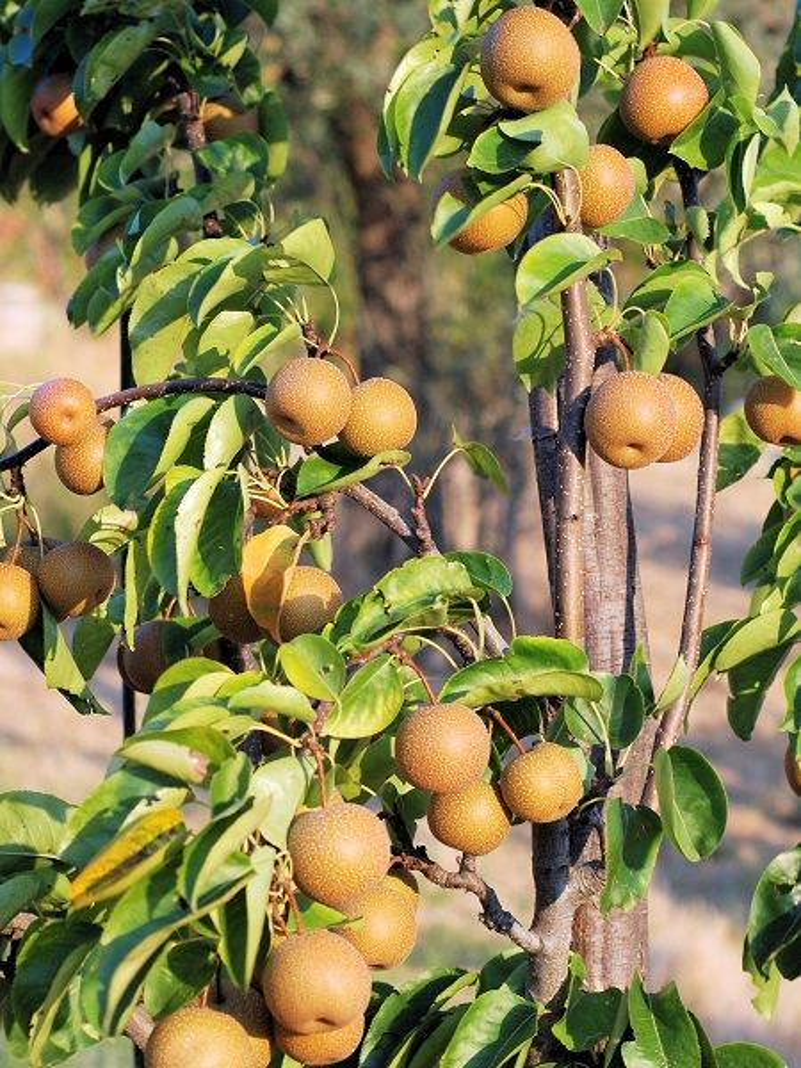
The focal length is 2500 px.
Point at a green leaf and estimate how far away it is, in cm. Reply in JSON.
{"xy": [524, 675], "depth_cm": 180.6}
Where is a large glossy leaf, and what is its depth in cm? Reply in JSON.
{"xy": [691, 801], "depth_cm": 182.4}
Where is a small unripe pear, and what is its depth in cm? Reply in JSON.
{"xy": [315, 983], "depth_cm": 161.9}
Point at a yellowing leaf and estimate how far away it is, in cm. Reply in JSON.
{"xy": [127, 858], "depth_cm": 160.1}
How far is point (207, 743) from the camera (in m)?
1.635
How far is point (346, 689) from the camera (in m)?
1.732
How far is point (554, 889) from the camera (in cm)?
191.1
